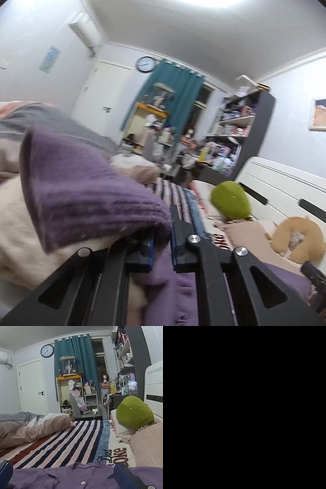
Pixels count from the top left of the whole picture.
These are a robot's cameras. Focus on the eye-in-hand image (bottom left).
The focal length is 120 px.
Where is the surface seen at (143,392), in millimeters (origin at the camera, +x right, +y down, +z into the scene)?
(826, -221, 1416)

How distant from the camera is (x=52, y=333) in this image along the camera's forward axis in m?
2.810

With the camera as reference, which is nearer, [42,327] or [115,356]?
[42,327]

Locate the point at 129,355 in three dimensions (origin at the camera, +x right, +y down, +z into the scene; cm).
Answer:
(73.5, -80.2, 158.8)

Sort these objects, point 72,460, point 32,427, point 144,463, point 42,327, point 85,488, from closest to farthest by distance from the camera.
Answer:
point 85,488 → point 144,463 → point 72,460 → point 32,427 → point 42,327

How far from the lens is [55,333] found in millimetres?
2881

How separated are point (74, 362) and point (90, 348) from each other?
601 millimetres

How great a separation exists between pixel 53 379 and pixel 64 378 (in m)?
0.466

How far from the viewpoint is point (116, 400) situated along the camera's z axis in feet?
4.899

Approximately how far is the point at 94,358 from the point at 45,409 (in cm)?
201.8

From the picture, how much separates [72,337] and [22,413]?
113.43 inches

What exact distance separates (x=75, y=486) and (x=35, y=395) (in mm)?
3417

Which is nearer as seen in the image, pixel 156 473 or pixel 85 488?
pixel 156 473

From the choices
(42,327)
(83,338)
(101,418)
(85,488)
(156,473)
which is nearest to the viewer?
(156,473)

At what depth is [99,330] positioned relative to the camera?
2.900m

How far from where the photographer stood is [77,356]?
9.858 ft

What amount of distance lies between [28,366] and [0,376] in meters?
0.947

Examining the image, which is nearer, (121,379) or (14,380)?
(121,379)

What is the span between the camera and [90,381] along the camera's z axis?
9.809 feet

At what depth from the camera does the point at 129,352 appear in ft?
5.979

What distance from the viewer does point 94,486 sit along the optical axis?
35.9 cm

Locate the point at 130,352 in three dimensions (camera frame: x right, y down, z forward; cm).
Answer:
(88.1, -98.9, 183.0)

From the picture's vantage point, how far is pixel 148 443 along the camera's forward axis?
0.520m
